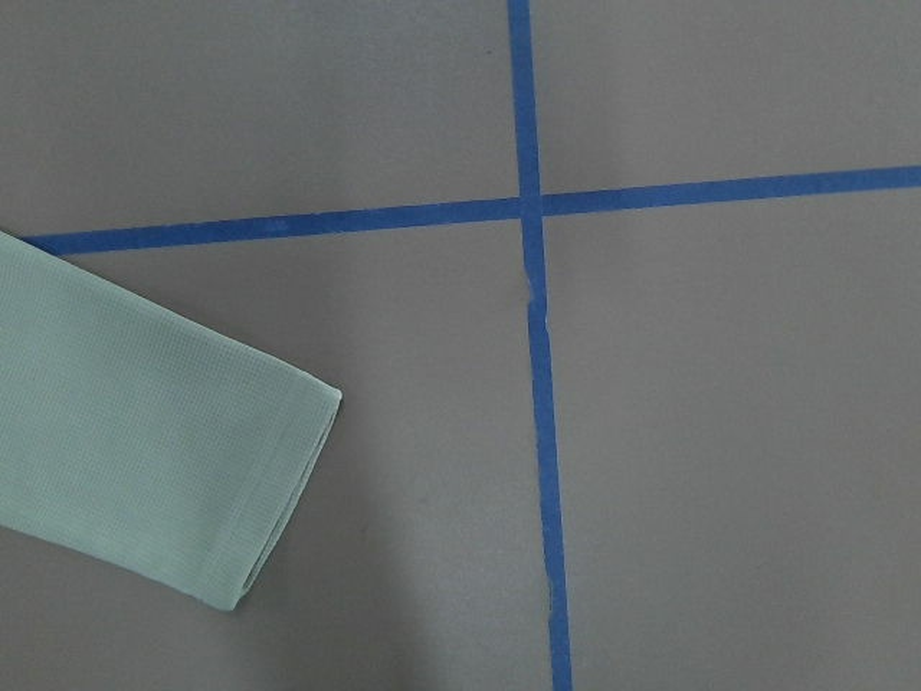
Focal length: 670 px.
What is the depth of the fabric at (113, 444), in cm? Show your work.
Real span: about 12.7 cm
Opposite edges: (66, 546), (173, 314)
Span in the image = sqrt((173 - 66)^2 + (546 - 314)^2) = 255 px
Distance from the camera = focal length * real span / span in the image = 670 * 12.7 / 255 = 33.4 cm
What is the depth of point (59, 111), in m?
0.309
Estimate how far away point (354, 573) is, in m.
0.333
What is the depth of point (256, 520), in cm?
32.6
